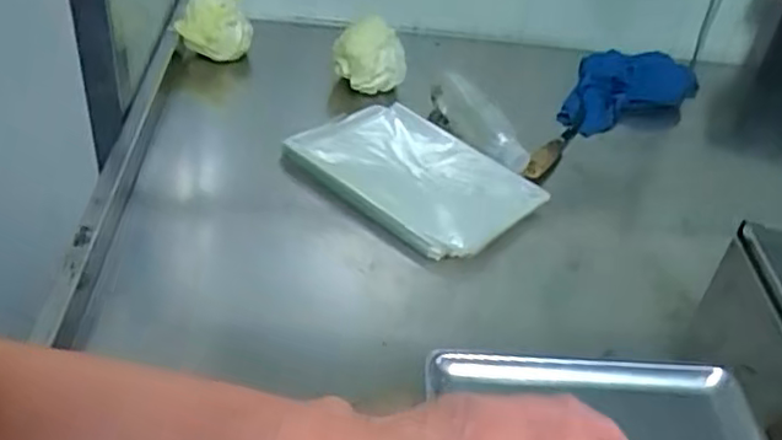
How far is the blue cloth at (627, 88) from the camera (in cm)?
108.6
